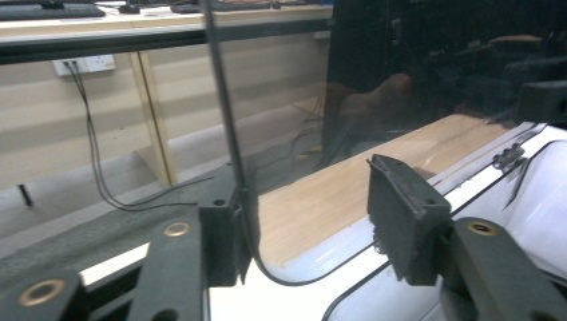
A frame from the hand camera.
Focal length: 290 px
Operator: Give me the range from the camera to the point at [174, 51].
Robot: 1.15 metres
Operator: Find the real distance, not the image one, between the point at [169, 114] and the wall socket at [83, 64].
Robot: 0.36 metres
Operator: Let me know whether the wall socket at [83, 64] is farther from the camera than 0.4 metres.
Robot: yes
